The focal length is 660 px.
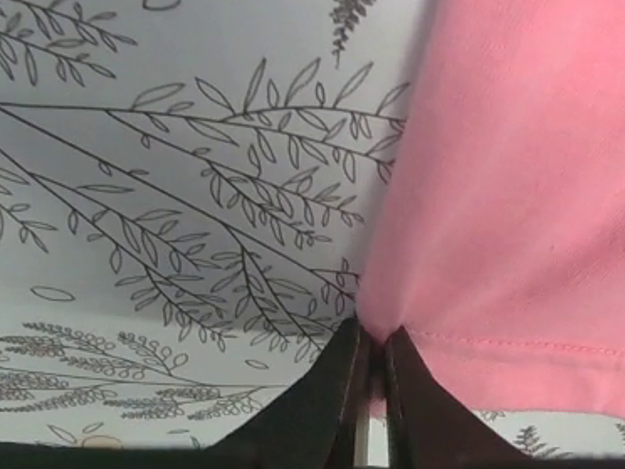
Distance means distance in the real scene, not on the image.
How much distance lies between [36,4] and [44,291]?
0.202ft

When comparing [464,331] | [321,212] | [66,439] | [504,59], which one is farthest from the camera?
[66,439]

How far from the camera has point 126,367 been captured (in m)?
0.15

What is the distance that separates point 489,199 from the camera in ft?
0.39

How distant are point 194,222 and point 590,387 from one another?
104 mm

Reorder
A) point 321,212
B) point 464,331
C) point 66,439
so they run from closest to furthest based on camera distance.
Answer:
1. point 321,212
2. point 464,331
3. point 66,439

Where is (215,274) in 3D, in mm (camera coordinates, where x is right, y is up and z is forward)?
(-19, -8, 135)

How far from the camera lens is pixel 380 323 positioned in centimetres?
13.9

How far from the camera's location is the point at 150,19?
0.319 ft

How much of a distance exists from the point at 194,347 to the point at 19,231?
4.5 cm

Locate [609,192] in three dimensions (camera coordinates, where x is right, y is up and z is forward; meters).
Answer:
(0.055, 0.008, 0.117)

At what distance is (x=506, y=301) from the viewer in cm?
13.6

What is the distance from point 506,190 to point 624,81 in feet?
0.09

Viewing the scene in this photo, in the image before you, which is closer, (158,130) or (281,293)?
(158,130)

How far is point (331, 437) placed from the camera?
0.08 m

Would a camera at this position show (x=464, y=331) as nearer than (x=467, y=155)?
No

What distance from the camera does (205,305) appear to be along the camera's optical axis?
0.14 meters

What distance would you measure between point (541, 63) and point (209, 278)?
2.96 inches

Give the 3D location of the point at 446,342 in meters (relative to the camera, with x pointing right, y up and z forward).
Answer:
(0.030, -0.024, 0.146)

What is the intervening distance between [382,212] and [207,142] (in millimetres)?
34

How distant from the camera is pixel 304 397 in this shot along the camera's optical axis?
0.316 feet

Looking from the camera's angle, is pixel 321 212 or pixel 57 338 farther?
pixel 57 338

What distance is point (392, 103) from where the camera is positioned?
108mm
